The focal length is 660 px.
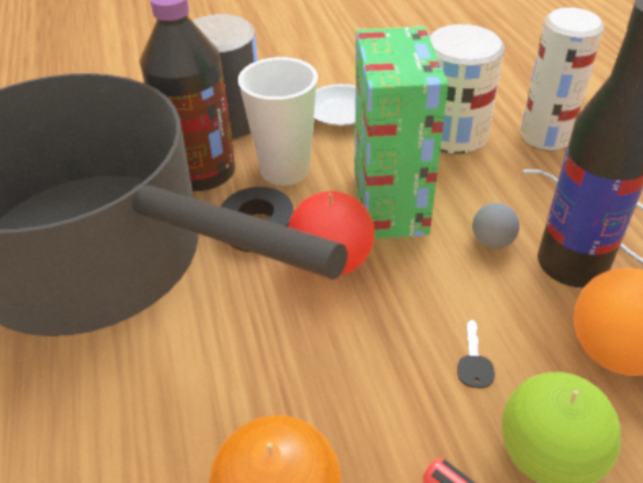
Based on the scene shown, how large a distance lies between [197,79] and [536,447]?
38.4cm

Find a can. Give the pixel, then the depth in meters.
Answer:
(468, 84), 0.608 meters

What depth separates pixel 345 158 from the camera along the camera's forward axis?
2.206 feet

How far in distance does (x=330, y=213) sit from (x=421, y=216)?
0.315ft

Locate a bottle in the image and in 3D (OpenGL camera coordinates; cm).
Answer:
(190,88), at (-11.1, 13.0, -56.2)

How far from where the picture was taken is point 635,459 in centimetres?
43.9

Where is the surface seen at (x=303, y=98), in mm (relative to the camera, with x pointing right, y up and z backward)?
(-16, 124, -572)

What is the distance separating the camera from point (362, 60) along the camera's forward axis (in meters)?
0.51

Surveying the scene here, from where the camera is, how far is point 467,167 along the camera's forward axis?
0.66 metres

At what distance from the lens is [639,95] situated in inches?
16.84

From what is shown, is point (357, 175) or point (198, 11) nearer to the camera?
point (357, 175)

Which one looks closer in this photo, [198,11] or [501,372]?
[501,372]

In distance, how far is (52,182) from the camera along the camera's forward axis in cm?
64.1

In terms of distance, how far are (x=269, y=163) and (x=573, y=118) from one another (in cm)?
30.1

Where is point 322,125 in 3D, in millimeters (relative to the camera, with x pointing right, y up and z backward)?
(1, 126, -713)

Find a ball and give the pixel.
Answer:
[495, 225]

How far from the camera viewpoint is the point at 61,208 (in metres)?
0.62

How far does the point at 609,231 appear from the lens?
49.7 cm

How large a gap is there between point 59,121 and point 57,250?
0.20 metres

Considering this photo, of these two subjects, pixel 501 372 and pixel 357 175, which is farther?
pixel 357 175
